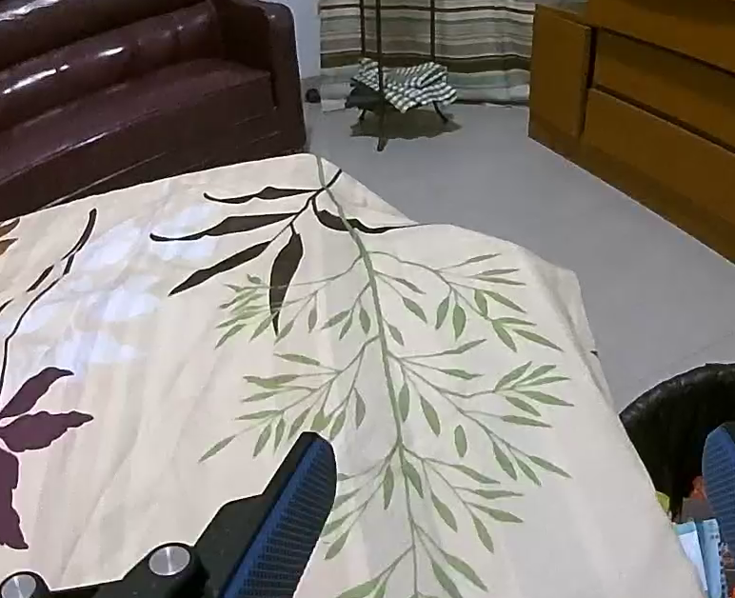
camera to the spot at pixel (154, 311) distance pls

From the viewpoint of this photo, the spot at pixel (154, 311) is 13.7in away.

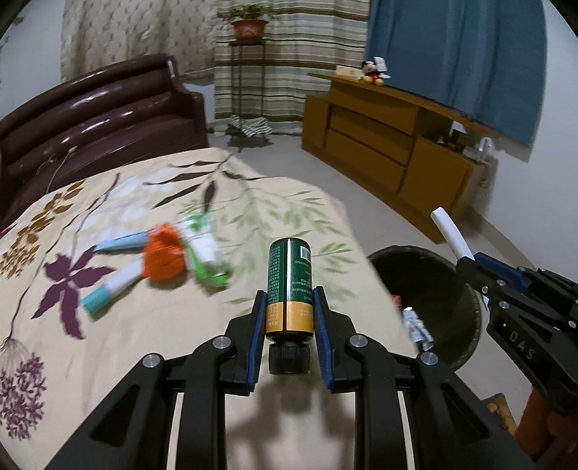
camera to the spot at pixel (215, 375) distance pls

From the viewpoint of this photo, the spot at pixel (215, 375) is 2.4in away.

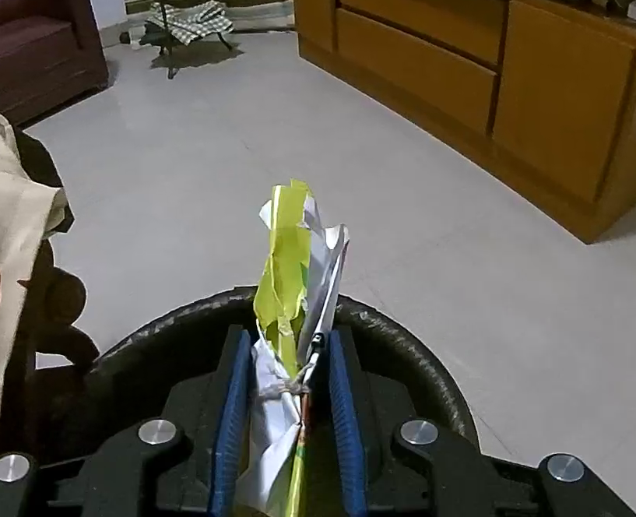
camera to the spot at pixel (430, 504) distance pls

From the viewpoint of this photo, the spot at pixel (430, 504) is 2.6in away.

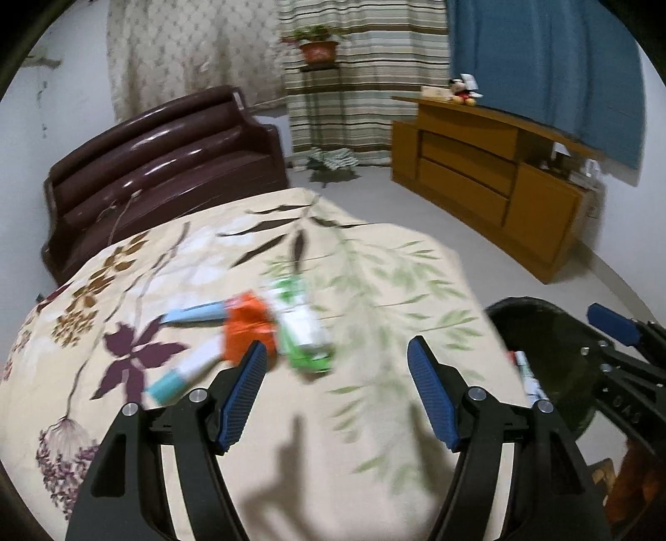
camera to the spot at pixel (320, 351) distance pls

From the viewpoint of this photo, the spot at pixel (320, 351) is 6.7in away.

